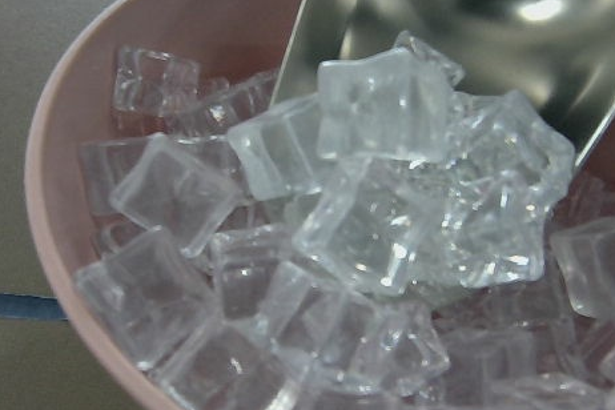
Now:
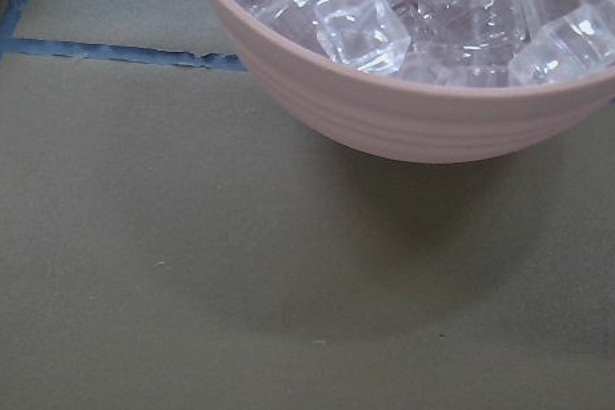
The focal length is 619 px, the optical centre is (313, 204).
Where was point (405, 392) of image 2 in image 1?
out of view
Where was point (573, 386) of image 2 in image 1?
out of view
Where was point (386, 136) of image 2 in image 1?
out of view
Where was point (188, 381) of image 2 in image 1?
out of view
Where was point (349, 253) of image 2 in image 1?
out of view
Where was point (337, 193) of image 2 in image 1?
out of view
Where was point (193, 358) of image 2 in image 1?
out of view
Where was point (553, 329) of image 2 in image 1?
out of view
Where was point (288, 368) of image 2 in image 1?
out of view
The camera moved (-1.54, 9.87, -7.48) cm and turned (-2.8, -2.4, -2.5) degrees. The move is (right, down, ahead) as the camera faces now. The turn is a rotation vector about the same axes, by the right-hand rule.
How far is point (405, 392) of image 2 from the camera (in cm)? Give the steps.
In image 1: out of view, so can't triangulate
Depth by eye: about 23.6 cm
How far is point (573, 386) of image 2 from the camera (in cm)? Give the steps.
In image 1: out of view, so can't triangulate
Depth by eye: about 23.7 cm
